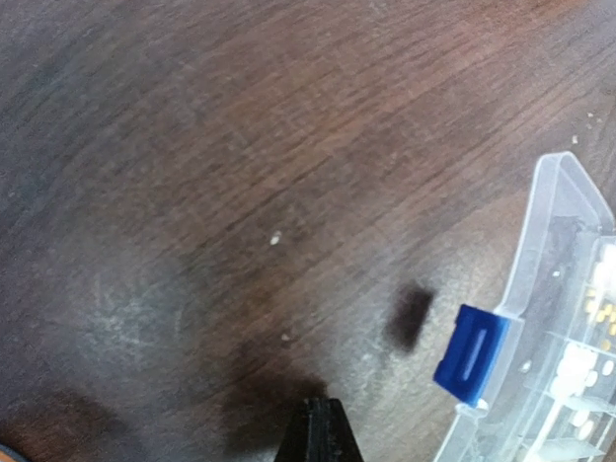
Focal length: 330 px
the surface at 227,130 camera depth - 8.9 cm
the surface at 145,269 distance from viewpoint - 8.6 cm
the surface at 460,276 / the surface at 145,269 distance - 9.6 cm
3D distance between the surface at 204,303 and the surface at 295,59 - 7.6 cm
